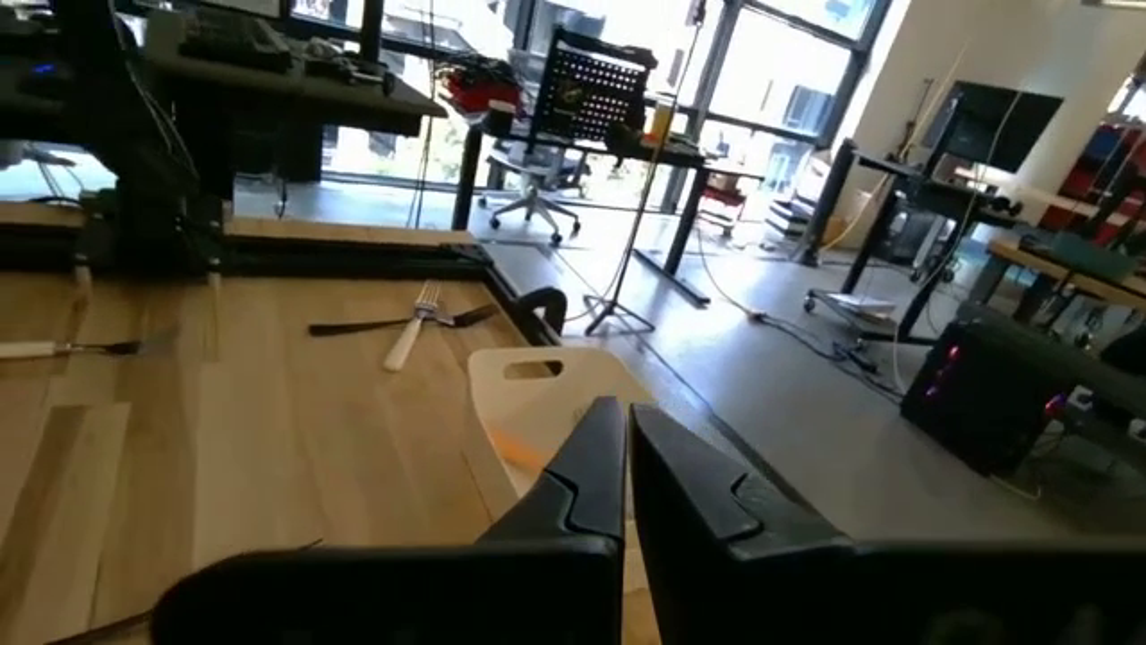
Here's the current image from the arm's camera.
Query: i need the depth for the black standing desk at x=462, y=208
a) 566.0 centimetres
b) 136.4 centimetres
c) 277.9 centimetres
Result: c) 277.9 centimetres
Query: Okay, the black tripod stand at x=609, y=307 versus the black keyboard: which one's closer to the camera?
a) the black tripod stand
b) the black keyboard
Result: b) the black keyboard
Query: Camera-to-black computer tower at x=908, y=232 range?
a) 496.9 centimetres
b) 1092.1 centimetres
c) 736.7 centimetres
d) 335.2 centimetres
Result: a) 496.9 centimetres
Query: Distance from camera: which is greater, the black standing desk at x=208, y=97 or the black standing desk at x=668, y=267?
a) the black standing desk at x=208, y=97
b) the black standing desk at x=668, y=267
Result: b) the black standing desk at x=668, y=267
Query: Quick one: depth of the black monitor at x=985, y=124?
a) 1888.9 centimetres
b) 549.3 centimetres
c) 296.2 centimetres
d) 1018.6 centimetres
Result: c) 296.2 centimetres
